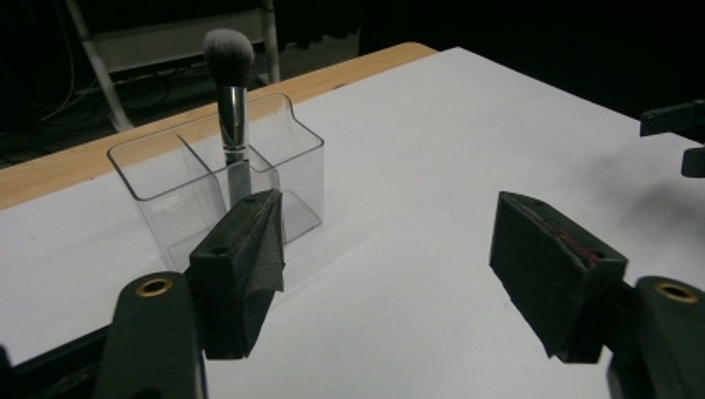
Query: is pixel (451,83) closer than 200 mm to the camera
Options: No | Yes
Result: No
Query: Need depth of pixel (374,281) from the camera.
Options: 287 mm | 677 mm | 441 mm | 1039 mm
Result: 287 mm
Query: Give the depth of pixel (378,271) relative to the camera.
Options: 1388 mm | 639 mm | 294 mm
Result: 294 mm
Query: how far between pixel (226,152) and pixel (271,39)
Options: 364 mm | 606 mm | 1006 mm | 1673 mm
Result: 1673 mm
